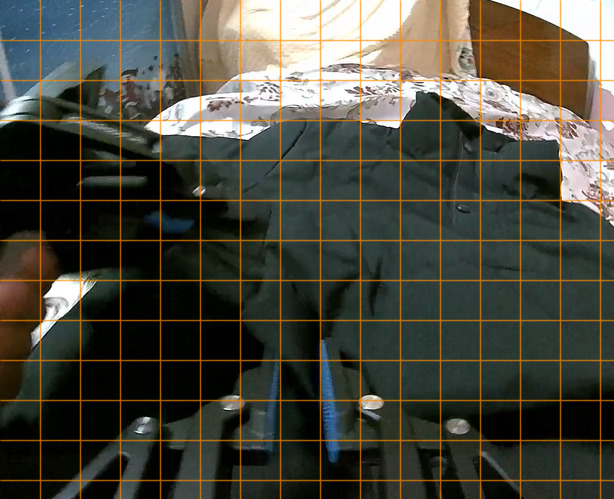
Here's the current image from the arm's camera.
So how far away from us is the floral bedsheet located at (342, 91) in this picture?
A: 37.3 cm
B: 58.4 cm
B: 58.4 cm
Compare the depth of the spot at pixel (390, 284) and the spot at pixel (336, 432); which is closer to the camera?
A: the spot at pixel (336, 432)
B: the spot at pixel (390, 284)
A: the spot at pixel (336, 432)
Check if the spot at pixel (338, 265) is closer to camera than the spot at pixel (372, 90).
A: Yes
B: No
A: Yes
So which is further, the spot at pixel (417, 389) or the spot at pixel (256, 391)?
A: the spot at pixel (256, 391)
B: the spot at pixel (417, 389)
B: the spot at pixel (417, 389)
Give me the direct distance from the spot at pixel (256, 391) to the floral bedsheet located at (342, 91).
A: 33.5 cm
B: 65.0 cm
B: 65.0 cm
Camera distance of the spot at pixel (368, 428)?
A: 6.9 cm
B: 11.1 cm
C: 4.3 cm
A: 6.9 cm
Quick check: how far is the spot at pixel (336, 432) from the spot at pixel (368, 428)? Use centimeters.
0.9 cm.
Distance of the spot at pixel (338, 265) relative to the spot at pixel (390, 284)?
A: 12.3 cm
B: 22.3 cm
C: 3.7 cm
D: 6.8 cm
C: 3.7 cm
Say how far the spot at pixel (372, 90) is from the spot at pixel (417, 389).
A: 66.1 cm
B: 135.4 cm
A: 66.1 cm
